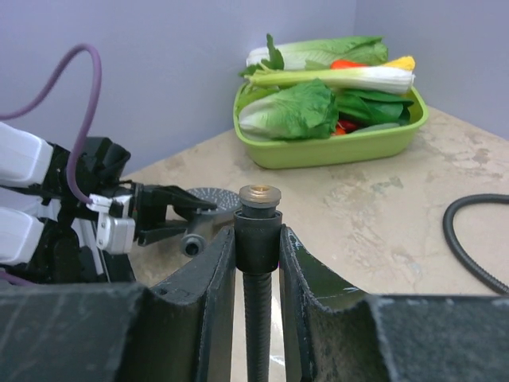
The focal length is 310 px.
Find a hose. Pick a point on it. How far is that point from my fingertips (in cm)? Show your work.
Where the fingertips would meet: pixel (257, 233), depth ≈ 14.9 cm
Hose: pixel (257, 286), depth ≈ 13.7 cm
Forward = object depth - fingertip depth = 13.7 - 14.9 = -1.2 cm
Right of the fingertips ≈ 0.0 cm
Down from the fingertips ≈ 2.2 cm
Straight-line distance = √(forward² + right² + down²) = √((-1.2)² + 0.0² + 2.2²) = 2.5 cm
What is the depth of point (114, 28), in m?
0.54
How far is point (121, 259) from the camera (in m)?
0.50
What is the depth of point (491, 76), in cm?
57.1
